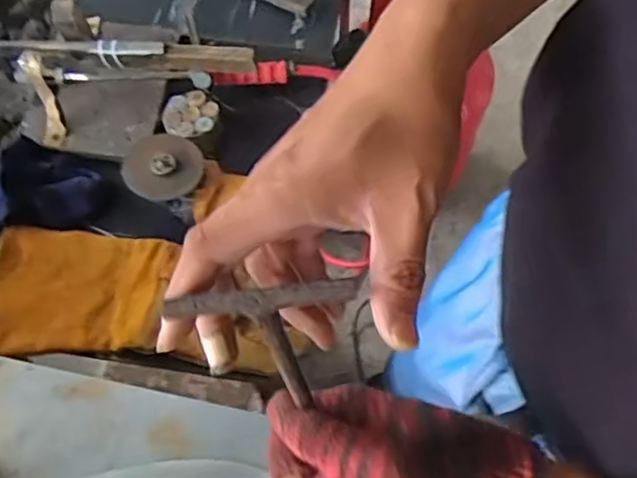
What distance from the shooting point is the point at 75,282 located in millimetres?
831

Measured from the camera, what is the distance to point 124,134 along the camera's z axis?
3.022 ft

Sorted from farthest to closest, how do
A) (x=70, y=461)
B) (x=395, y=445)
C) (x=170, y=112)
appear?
1. (x=170, y=112)
2. (x=70, y=461)
3. (x=395, y=445)

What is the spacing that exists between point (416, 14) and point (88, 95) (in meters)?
0.74

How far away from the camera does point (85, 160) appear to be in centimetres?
91.0

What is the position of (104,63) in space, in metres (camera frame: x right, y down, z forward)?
(-0.288, -0.236, 0.902)

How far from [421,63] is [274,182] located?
0.261ft

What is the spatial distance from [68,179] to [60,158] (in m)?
0.04

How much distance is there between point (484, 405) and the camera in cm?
50.9

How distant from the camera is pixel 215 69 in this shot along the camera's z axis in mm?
894

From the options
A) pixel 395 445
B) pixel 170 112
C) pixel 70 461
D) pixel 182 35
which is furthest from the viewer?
pixel 182 35

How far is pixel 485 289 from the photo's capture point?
1.765 ft

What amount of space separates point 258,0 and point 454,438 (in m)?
0.83

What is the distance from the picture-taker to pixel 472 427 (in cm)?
35.7

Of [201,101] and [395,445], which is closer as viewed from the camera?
[395,445]

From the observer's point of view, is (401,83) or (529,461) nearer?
(401,83)

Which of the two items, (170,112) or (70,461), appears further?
(170,112)

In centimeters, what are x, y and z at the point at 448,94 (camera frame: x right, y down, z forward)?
(5.6, -6.2, 28.6)

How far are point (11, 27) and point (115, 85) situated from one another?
2.795ft

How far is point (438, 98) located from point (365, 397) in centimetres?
17.2

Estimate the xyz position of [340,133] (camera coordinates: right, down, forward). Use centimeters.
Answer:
(0.9, -4.3, 27.2)

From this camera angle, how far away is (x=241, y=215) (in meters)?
0.27

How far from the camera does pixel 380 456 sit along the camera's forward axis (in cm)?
32.1
